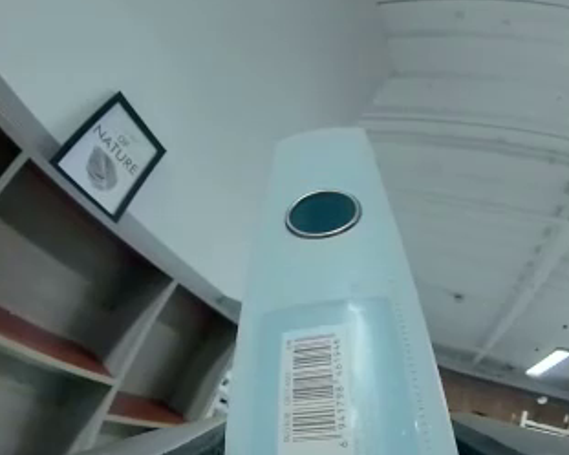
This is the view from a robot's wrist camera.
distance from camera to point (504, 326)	2502 mm
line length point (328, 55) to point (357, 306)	1155 mm
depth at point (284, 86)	854 mm
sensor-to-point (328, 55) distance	1007 mm
